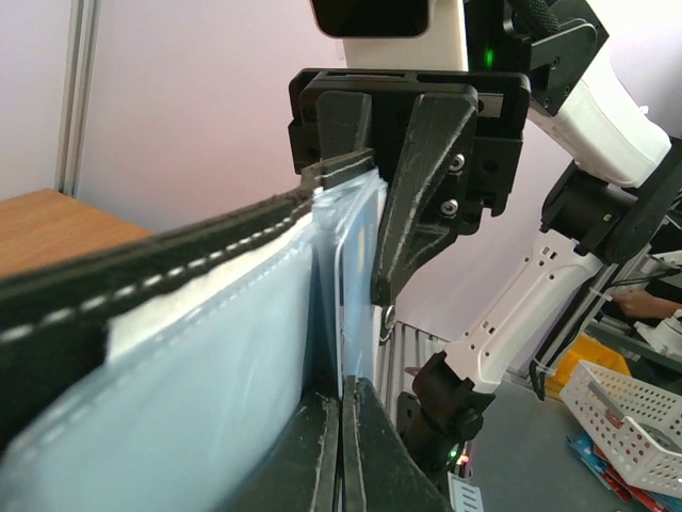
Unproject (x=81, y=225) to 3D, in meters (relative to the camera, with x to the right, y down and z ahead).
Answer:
(-0.456, -0.049, 0.737)

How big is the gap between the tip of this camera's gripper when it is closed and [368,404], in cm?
1.9

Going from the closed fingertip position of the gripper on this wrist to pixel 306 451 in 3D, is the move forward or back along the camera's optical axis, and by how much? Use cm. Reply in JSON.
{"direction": "back", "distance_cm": 3.3}

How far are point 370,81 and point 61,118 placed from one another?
0.818 metres

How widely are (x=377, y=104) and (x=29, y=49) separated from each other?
74.8 cm

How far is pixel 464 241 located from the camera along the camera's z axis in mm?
758

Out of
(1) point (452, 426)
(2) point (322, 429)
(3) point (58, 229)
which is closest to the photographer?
(2) point (322, 429)

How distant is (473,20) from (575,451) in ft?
2.312

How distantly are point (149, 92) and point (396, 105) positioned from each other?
72.7cm

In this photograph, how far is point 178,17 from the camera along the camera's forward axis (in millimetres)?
695

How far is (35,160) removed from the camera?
0.753 meters

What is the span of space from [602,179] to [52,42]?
0.834 metres

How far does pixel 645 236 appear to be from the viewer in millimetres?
407

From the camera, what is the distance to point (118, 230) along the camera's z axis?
76.4cm

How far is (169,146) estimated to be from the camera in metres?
0.780

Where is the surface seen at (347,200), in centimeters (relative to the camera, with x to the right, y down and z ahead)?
(0.3, -1.3, 10.3)

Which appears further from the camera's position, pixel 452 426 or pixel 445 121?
pixel 452 426

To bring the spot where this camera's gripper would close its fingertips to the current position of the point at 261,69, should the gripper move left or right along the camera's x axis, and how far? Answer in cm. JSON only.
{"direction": "left", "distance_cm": 13.0}

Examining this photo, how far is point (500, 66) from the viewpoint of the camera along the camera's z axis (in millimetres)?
243

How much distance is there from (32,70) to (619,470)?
1113 mm

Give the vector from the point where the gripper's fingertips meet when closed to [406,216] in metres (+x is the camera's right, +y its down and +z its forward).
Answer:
(0.021, -0.045, 0.037)

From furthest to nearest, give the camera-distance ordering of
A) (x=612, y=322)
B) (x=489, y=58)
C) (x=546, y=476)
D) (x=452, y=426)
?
1. (x=612, y=322)
2. (x=546, y=476)
3. (x=452, y=426)
4. (x=489, y=58)

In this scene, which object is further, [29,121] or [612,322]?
[612,322]

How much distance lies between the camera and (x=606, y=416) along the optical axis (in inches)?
25.97

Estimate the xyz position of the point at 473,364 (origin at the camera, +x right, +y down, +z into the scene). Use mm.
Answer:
(153, 125, 469)

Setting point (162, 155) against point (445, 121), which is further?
point (162, 155)

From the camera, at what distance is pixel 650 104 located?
0.626 meters
